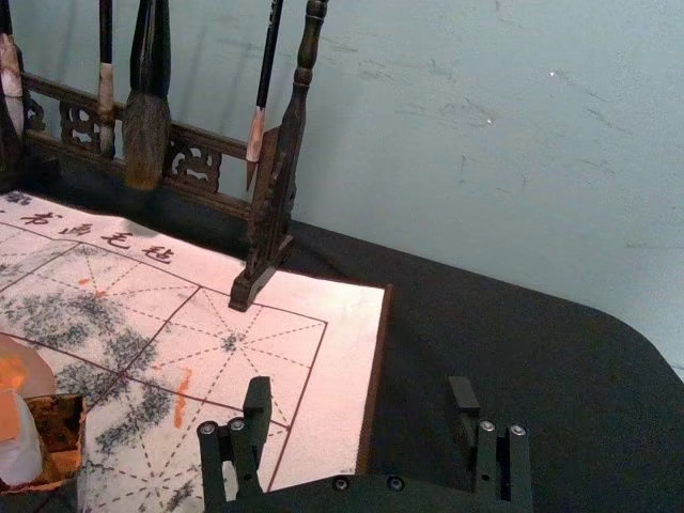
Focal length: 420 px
How far does the surface at x=140, y=294 lie from the point of view of this shot?
A. 104 centimeters B. 30 centimeters C. 55 centimeters
-> B
How far does the surface at x=423, y=239 lie from the point of view of this shot?
A. 26 centimeters B. 45 centimeters
-> B
How far does the surface at x=595, y=475 lie from the point of view of this shot?
A. 42 centimeters B. 25 centimeters C. 68 centimeters
-> B
How far does the surface at x=347, y=92 lie from the point of view of this shot?
A. 15 centimeters B. 65 centimeters C. 25 centimeters D. 40 centimeters
-> D
